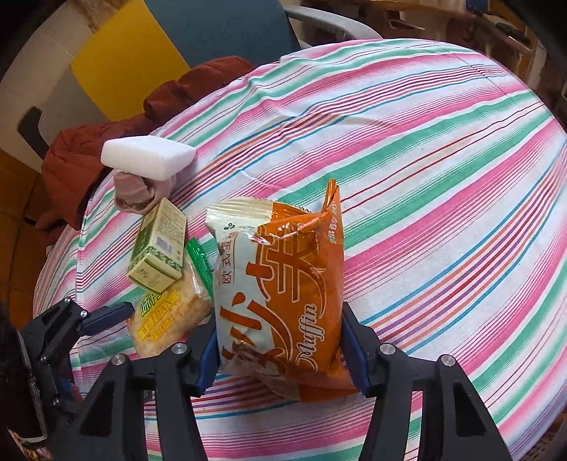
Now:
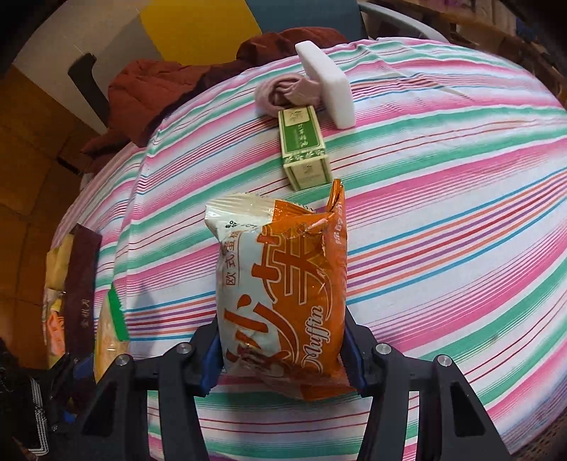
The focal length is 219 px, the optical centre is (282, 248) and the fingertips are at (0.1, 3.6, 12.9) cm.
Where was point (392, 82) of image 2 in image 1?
[274, 133]
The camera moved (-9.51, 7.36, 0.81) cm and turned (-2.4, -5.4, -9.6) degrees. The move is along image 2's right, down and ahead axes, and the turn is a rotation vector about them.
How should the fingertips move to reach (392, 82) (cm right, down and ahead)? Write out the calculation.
Match in image 1: (274, 133)
Lens distortion: too large to triangulate
Depth by eye: about 16.7 cm
Right of the camera: about 12.3 cm
Down from the camera: about -18.5 cm
Offset = (right, down, depth) - fingertips = (12.3, -18.5, 16.7) - (0.1, 3.6, 12.9) = (12.2, -22.1, 3.8) cm
Between the fingers? no
